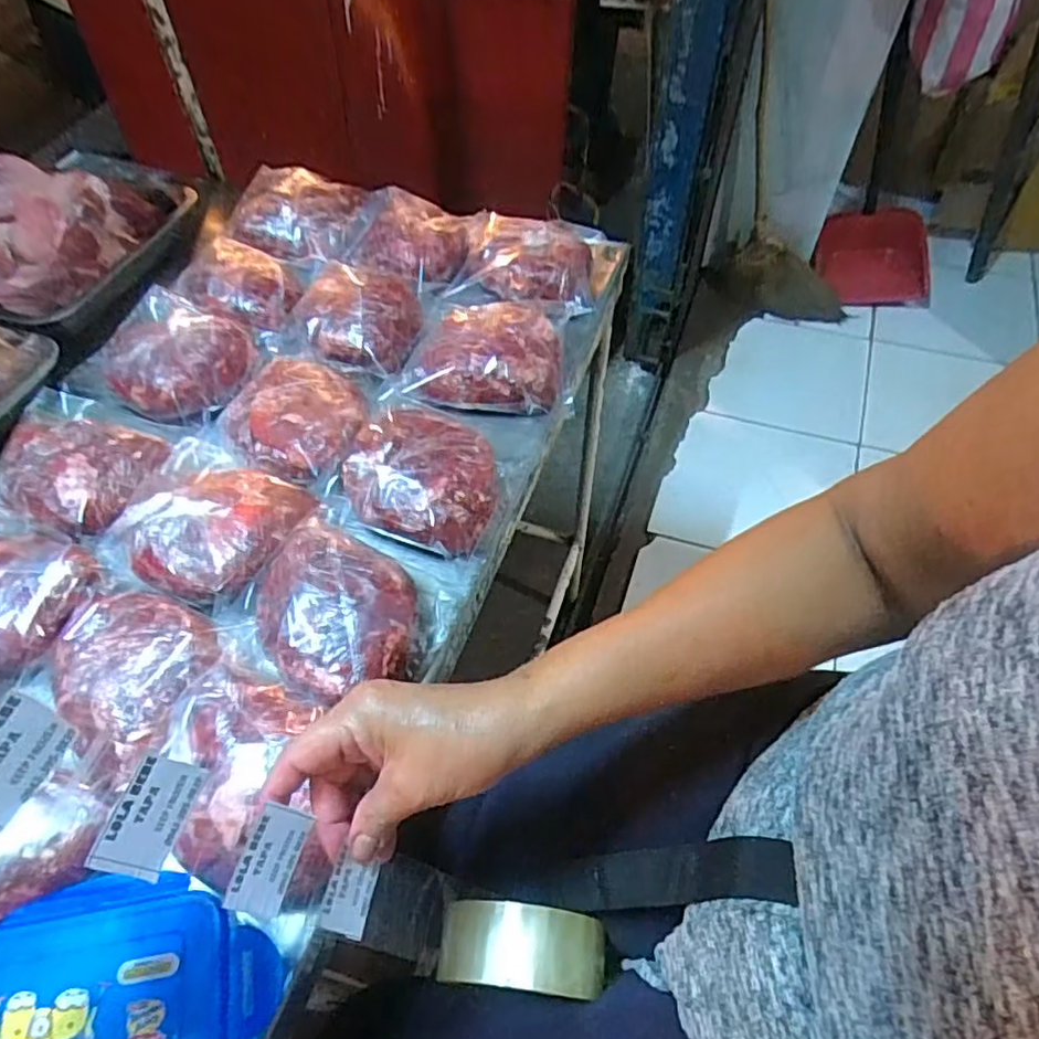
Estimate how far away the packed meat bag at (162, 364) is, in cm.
62.9
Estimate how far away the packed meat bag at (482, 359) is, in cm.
62.9
